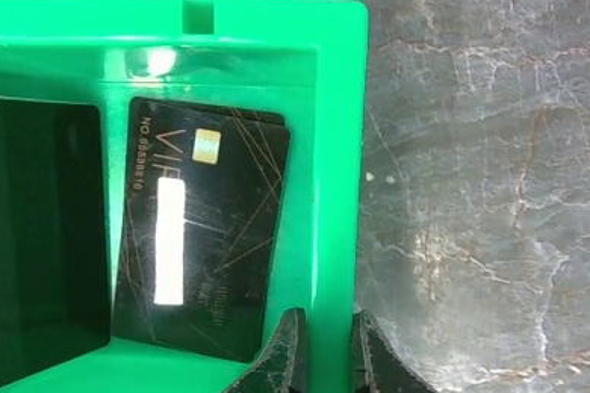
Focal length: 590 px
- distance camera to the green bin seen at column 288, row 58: 5.4 inches
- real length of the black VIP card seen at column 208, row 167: 3.3 inches
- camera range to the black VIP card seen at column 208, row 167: 7.7 inches
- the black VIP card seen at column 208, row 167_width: 2.0 inches
